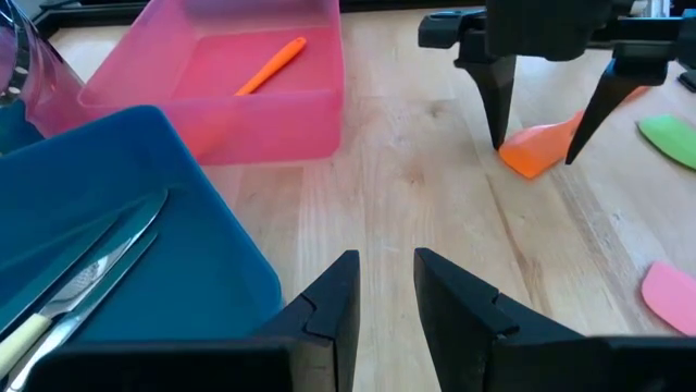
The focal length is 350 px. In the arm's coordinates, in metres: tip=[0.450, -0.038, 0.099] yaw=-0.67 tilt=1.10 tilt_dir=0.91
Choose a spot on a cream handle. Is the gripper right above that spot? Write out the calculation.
Cream handle: pixel (20, 341)
Going straight down, the gripper lands at: (376, 369)
Offset right in the picture ≈ -0.193 m
Offset up in the picture ≈ 0.014 m
Picture right, in the arm's axes = (cos(yaw), sin(yaw)) = (cos(-0.67), sin(-0.67)) = (0.784, -0.621)
Picture up, in the arm's axes = (-sin(yaw), cos(yaw)) = (0.621, 0.784)
Move = offset right * picture right + offset up * picture up = -0.193 * (0.784, -0.621) + 0.014 * (0.621, 0.784) = (-0.143, 0.131) m
Goal = tip + move = (0.450, -0.038) + (-0.143, 0.131) = (0.307, 0.093) m
Length of the move = sqrt((-0.143)^2 + 0.131^2) = 0.194 m
Lined up (within 0.02 m)? 0.194 >= 0.02, so no
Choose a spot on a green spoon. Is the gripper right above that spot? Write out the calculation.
Green spoon: pixel (670, 134)
Going straight down, the gripper lands at: (376, 369)
Offset right in the picture ≈ 0.248 m
Offset up in the picture ≈ 0.171 m
Picture right, in the arm's axes = (cos(yaw), sin(yaw)) = (cos(-0.67), sin(-0.67)) = (0.784, -0.621)
Picture up, in the arm's axes = (-sin(yaw), cos(yaw)) = (0.621, 0.784)
Move = offset right * picture right + offset up * picture up = 0.248 * (0.784, -0.621) + 0.171 * (0.621, 0.784) = (0.301, -0.020) m
Goal = tip + move = (0.450, -0.038) + (0.301, -0.020) = (0.751, -0.058) m
Length of the move = sqrt(0.301^2 + (-0.020)^2) = 0.302 m
Lined up (within 0.02 m)? 0.302 >= 0.02, so no
